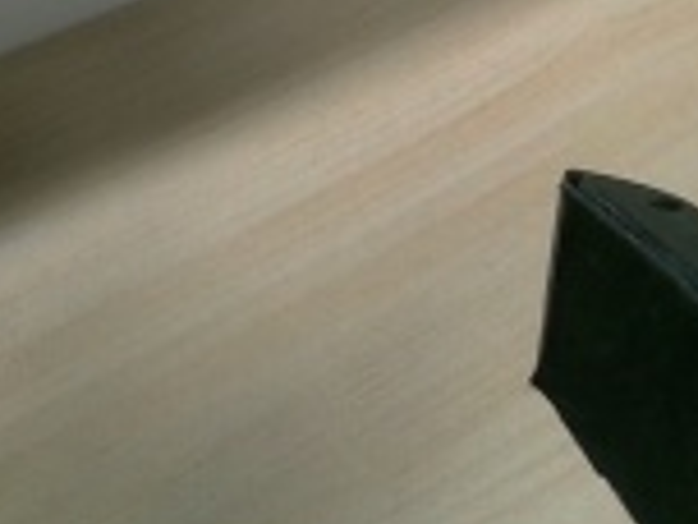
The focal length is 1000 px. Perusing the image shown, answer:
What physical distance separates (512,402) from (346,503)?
0.114 feet

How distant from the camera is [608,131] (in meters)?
0.194

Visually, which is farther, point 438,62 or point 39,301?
point 438,62

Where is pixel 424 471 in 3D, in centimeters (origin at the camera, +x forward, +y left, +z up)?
(17.5, -1.2, -3.5)

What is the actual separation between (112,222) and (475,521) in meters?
0.079

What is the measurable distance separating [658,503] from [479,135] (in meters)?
0.103

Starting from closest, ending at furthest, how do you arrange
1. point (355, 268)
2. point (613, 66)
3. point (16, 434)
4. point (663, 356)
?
1. point (663, 356)
2. point (16, 434)
3. point (355, 268)
4. point (613, 66)

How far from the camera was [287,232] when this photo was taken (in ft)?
0.550

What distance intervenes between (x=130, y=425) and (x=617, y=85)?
0.110 metres

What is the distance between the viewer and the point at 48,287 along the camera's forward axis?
151mm

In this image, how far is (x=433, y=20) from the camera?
0.181 meters

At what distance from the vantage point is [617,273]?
0.093 metres

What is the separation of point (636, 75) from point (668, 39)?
0.011 metres

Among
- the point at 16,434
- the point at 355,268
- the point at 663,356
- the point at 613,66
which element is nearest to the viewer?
the point at 663,356

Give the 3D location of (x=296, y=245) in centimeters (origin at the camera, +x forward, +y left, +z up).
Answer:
(16.8, 0.9, 0.3)

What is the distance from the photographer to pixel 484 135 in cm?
18.4

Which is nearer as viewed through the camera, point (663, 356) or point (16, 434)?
point (663, 356)

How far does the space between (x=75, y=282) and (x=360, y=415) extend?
5.2 centimetres

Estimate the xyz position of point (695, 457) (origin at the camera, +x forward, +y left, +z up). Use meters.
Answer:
(0.085, -0.026, -0.015)

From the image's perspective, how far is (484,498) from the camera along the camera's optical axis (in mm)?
179

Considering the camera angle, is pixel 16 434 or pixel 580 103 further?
pixel 580 103

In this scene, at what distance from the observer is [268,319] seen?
16.6 cm

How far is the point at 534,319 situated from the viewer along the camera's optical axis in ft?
0.608
